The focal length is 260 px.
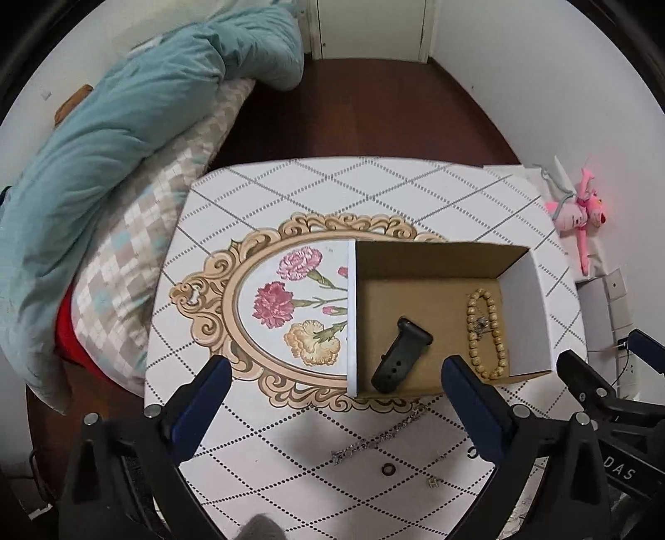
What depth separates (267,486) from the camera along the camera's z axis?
0.604 ft

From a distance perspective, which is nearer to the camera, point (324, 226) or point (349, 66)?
point (324, 226)

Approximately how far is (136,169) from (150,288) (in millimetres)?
230

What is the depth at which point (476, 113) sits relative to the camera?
106.1 centimetres

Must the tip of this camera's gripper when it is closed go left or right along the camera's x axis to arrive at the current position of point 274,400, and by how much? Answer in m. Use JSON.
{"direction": "left", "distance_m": 0.058}

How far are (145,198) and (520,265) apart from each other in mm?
501

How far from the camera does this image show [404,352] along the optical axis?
6.99 inches

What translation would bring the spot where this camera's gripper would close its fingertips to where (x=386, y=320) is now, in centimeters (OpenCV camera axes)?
(5.0, 0.2, 11.2)

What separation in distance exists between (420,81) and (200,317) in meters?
1.871

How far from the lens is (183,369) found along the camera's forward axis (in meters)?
0.230

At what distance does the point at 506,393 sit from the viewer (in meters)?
0.207

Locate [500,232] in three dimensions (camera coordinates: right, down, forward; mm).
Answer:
(215, -66, 279)

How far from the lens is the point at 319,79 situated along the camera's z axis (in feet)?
4.147

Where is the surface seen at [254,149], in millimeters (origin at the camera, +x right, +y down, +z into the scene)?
(-362, -600, 995)

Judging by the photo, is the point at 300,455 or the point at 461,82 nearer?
the point at 300,455

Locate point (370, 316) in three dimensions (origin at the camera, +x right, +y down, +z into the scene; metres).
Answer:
(0.034, 0.033, 0.245)

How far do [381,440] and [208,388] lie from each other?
7.14 inches

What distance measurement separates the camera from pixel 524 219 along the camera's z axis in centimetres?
28.6

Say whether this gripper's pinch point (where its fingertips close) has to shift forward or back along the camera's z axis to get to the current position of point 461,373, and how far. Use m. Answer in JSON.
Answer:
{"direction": "back", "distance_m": 0.040}

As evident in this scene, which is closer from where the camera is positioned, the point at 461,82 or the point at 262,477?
the point at 262,477

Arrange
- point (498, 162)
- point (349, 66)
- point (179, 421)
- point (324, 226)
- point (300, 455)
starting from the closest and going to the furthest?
1. point (179, 421)
2. point (300, 455)
3. point (324, 226)
4. point (498, 162)
5. point (349, 66)

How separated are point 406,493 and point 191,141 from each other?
0.608 meters

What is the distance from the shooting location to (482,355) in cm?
22.4

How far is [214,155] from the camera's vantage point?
1.375 ft

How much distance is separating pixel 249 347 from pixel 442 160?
1069mm

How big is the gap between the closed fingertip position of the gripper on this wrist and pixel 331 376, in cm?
10.9

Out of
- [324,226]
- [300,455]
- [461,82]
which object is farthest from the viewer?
[461,82]
